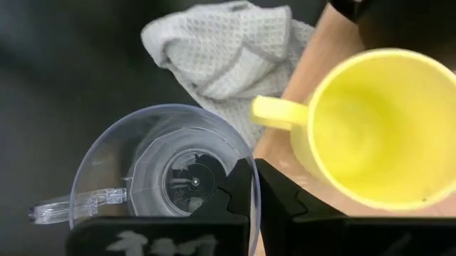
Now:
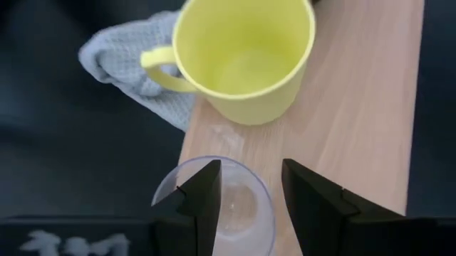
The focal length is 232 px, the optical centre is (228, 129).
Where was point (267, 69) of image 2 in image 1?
[354, 123]
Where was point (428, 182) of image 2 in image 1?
out of view
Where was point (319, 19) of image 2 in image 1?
hidden
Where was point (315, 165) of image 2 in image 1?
hidden
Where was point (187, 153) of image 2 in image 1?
hidden
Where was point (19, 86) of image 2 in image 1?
[56, 32]
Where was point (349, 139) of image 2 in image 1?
hidden
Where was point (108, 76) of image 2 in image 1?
[168, 62]
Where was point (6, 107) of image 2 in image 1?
[38, 52]
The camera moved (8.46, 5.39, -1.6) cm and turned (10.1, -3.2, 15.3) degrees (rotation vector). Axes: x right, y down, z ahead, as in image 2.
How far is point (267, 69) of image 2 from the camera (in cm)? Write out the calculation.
Match in image 1: (354, 123)
Lens distortion: small
Corrected for the turn = (354, 123) rotated by (-10.1, 3.2, -15.3) degrees = (370, 128)
Parallax in x = 370 - 267 = 103 px
Pixels from centre = 370 - 228 = 142 px
Depth = (focal length * move right - pixels from centre * move ahead) / parallax = (232 * 8.46 - 142 * (-1.6)) / 103 = (1962.72 - (-227.2)) / 103 = 2189.92 / 103 = 21.3 cm
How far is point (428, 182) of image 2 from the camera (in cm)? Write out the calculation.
Match in image 1: out of view, so can't triangulate
Depth ~ 21.1 cm
